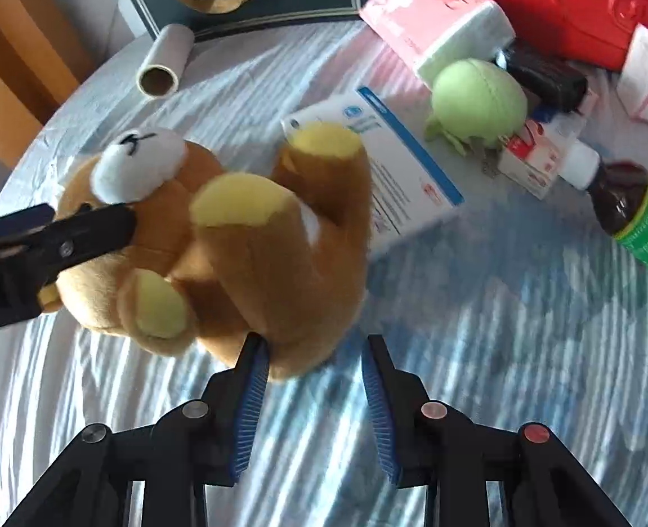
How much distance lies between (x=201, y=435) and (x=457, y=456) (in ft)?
0.19

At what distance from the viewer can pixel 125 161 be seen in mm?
135

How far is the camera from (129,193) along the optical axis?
137mm

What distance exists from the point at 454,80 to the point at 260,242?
0.17 m

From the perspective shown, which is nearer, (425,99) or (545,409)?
(545,409)

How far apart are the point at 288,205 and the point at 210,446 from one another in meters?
0.07

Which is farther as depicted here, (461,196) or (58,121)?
(58,121)

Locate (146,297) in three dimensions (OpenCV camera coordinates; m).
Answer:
(-0.062, 0.012, 0.109)

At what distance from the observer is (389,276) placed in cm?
18.6

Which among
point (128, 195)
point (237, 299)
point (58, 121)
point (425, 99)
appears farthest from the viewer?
point (58, 121)

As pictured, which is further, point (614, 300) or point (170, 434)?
point (614, 300)

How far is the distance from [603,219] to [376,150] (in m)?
0.15

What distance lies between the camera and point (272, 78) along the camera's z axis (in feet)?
0.90

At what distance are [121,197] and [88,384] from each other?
14.9 cm

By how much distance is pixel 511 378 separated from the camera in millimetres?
152

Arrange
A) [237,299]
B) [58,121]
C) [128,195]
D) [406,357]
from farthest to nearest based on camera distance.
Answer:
[58,121]
[406,357]
[128,195]
[237,299]

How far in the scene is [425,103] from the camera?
0.23 metres

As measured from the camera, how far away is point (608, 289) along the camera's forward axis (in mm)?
155

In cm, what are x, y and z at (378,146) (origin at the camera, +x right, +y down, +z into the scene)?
(3.6, -7.7, 21.9)

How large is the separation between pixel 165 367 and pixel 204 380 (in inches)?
1.13

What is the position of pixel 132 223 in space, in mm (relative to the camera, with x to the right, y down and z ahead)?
(-84, -17, 136)

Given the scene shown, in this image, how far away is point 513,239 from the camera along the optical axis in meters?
0.18

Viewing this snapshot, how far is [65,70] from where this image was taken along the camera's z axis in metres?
0.35
